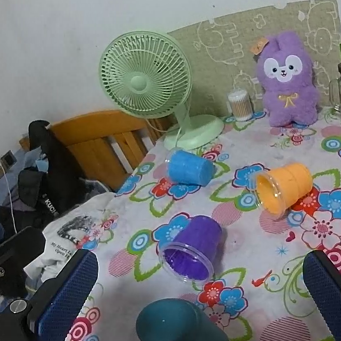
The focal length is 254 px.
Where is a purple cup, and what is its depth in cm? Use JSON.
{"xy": [193, 248], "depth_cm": 29.7}
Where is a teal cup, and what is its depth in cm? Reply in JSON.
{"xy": [181, 335], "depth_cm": 17.6}
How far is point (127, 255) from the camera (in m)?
0.42
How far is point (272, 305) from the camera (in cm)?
27.2
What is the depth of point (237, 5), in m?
0.51
